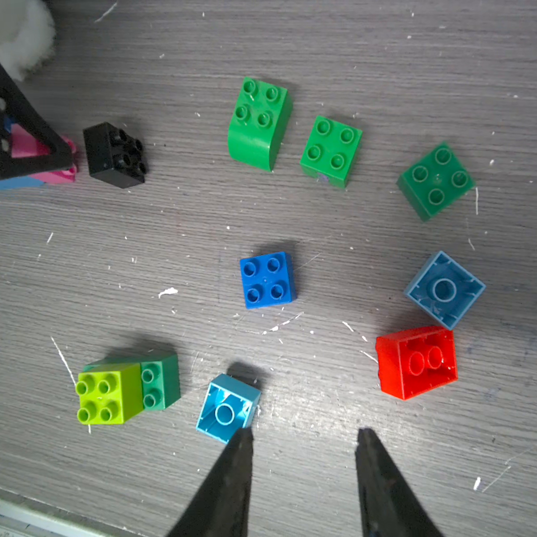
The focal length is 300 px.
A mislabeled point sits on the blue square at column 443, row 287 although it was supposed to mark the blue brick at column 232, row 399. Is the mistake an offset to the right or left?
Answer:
right
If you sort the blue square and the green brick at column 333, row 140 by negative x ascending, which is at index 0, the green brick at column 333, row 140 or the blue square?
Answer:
the blue square
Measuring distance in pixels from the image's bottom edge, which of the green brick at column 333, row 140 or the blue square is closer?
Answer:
the blue square
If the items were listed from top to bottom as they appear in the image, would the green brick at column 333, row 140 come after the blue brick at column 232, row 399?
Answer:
no
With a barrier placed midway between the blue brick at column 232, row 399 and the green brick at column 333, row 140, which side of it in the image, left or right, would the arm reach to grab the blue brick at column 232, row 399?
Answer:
left
